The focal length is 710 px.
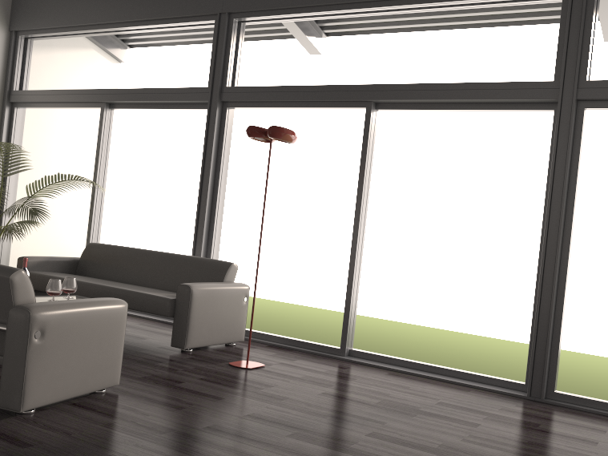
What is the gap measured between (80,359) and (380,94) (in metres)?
3.43

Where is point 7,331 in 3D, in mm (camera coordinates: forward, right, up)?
(3421, -1441, -502)

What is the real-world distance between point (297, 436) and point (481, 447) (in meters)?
1.01

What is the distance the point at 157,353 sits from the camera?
17.7ft

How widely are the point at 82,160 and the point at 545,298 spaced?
6680 mm

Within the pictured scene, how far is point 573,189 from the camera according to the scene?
524cm

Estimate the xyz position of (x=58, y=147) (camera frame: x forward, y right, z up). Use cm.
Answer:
(928, -324, 106)

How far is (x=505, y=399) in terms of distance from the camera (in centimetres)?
514

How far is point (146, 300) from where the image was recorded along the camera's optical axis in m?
5.65

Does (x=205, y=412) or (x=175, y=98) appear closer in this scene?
(x=205, y=412)

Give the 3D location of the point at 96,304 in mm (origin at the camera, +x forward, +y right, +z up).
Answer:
(3869, -1138, -422)

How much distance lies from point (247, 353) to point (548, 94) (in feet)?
9.71

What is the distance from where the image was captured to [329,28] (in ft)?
27.4

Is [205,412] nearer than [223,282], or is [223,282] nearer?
[205,412]

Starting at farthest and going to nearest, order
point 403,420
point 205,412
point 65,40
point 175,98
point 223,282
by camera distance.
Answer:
point 65,40 → point 175,98 → point 223,282 → point 403,420 → point 205,412

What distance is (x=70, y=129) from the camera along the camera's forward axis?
31.0 ft

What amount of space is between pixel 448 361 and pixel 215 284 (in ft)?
7.69

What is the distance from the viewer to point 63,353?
3.62 metres

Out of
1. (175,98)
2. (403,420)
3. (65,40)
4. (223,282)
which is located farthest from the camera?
(65,40)

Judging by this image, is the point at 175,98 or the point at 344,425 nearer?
the point at 344,425

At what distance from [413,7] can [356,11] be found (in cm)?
53

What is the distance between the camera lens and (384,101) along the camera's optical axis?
6052mm

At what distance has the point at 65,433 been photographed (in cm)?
326
